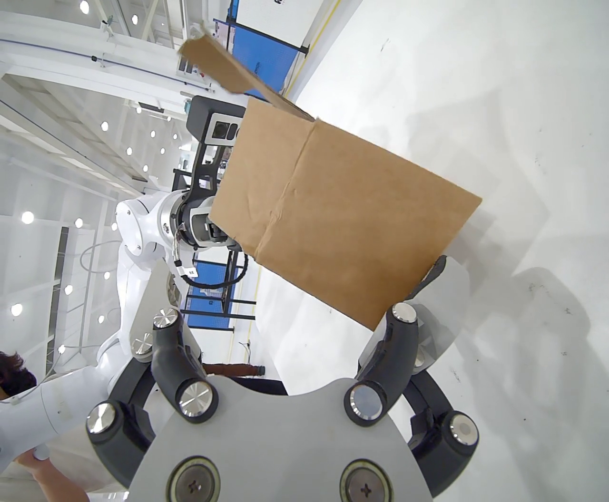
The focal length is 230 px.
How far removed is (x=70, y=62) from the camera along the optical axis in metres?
2.548

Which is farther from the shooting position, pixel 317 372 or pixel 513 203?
pixel 317 372

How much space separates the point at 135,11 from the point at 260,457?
532.9 cm

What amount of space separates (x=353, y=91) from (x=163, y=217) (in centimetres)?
29.1

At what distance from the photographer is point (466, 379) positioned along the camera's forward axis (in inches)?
4.51

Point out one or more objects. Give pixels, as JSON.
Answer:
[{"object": "carton", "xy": [342, 214]}]

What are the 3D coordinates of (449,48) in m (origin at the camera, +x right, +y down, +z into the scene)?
(0.122, -0.149, 0.154)

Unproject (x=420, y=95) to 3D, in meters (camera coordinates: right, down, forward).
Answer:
(0.110, -0.125, 0.179)

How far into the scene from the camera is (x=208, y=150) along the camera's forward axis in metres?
0.253

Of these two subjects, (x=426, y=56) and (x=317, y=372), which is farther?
(x=317, y=372)

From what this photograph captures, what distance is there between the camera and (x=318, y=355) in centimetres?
27.4

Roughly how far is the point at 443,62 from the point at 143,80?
3944 millimetres

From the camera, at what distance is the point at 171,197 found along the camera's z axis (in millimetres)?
263

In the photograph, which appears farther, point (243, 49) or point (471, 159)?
point (243, 49)

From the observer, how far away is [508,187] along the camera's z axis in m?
0.110

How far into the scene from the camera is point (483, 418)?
10.2 centimetres

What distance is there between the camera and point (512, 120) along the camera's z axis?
11.0 centimetres

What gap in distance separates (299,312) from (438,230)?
0.918 feet
